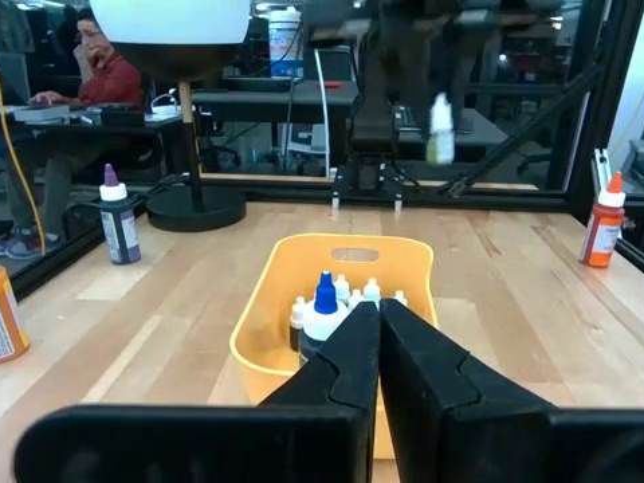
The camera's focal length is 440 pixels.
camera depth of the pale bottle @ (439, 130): 31.1 cm.
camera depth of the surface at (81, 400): 33.0 cm.
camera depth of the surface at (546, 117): 70.0 cm.
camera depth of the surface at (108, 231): 52.4 cm.
